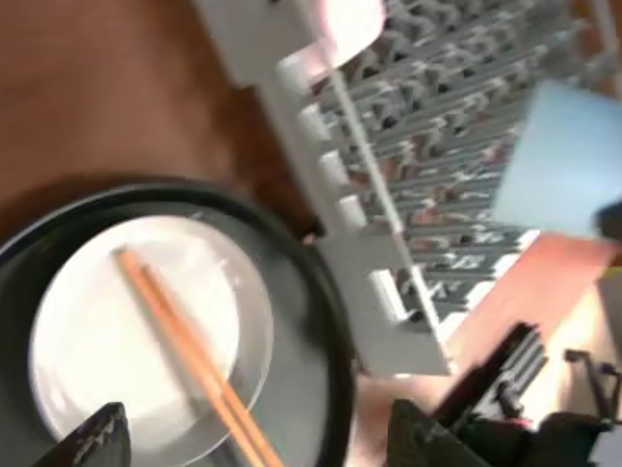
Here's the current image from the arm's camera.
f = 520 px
Depth to the spot at (500, 447), please. Report lengths in inches. Just the number.
21.3
Please report the distance between the lens and the spot at (450, 254). Report lengths in inches. Just the number.
22.2
i need the depth for the spot at (166, 13)
Report lengths in inches. Just the number.
16.2
dist the spot at (76, 247) to the spot at (166, 13) (inches)? Just the number.
8.0
The spot at (54, 201) further away than the spot at (371, 193)? (yes/no)
No
